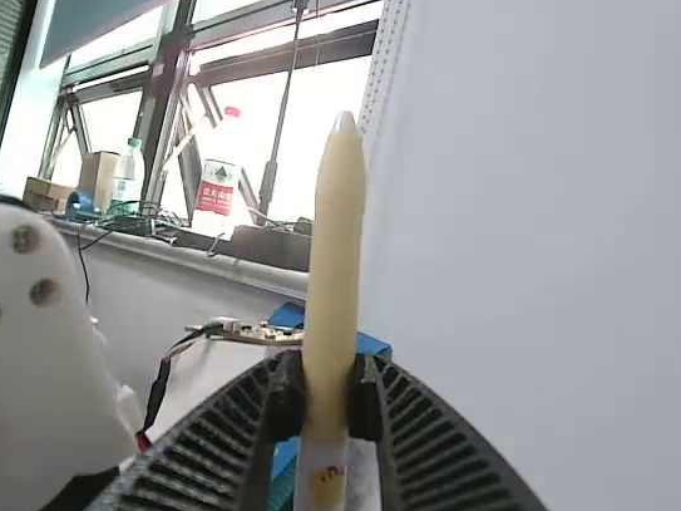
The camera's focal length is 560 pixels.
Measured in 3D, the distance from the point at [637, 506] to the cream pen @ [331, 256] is 40.1 centimetres.
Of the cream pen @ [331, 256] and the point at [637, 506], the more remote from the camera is the point at [637, 506].
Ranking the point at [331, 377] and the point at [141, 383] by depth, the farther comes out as the point at [141, 383].
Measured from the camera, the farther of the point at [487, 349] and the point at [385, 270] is the point at [385, 270].
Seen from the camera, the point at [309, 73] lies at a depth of 110.1 centimetres.
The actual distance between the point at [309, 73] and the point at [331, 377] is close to 104.8 centimetres.
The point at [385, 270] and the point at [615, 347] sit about 25.5 centimetres from each other.
